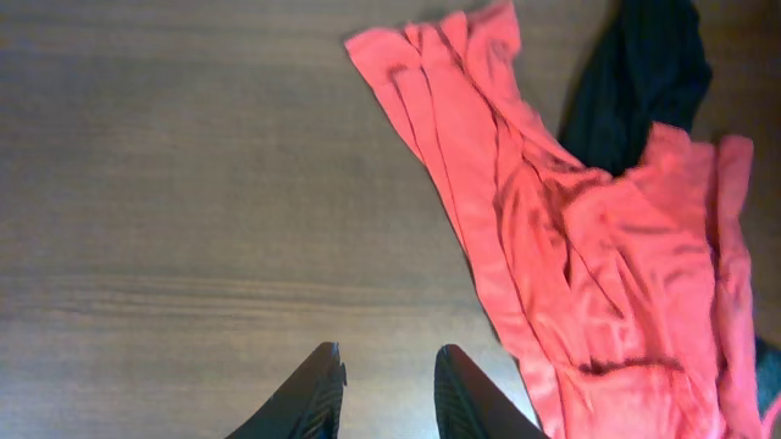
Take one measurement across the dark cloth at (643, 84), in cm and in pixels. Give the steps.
True size ≈ 13.3 cm
Opposite edges: (590, 63), (697, 107)
Size in pixels = √((697 - 590)² + (107 - 63)²) = 116 px
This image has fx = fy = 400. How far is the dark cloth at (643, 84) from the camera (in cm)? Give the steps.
Depth = focal length · true size / size in pixels = 400 · 13.3 / 116 = 45.9 cm
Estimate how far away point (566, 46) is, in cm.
49.0
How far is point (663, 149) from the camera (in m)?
0.43
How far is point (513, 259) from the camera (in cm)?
39.7
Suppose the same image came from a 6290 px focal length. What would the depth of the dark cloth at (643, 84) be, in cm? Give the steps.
Depth = focal length · true size / size in pixels = 6290 · 13.3 / 116 = 721.2 cm
